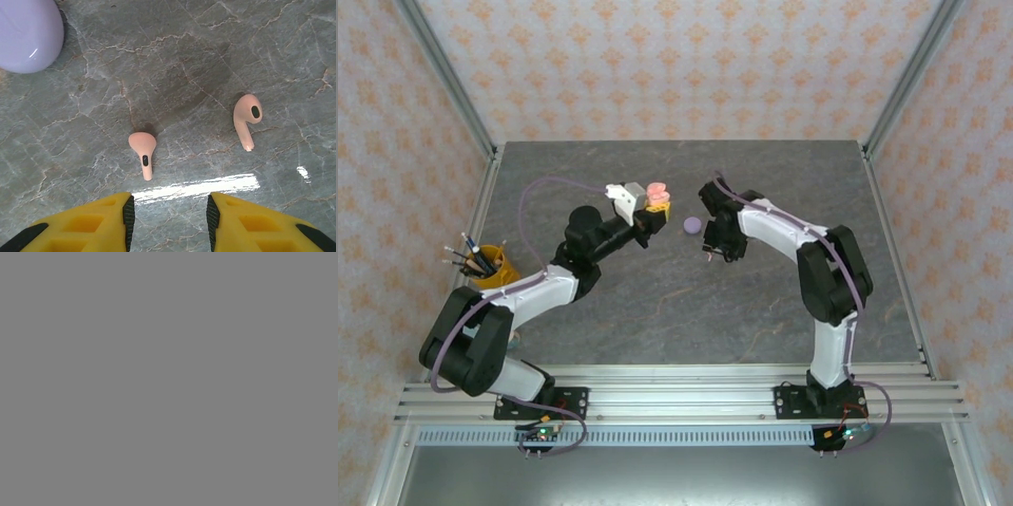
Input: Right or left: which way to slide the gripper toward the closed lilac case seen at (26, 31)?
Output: Left.
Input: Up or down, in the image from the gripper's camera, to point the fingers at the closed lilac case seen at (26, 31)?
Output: Up.
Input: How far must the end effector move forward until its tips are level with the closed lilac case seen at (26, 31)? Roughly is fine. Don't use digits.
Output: Four centimetres.
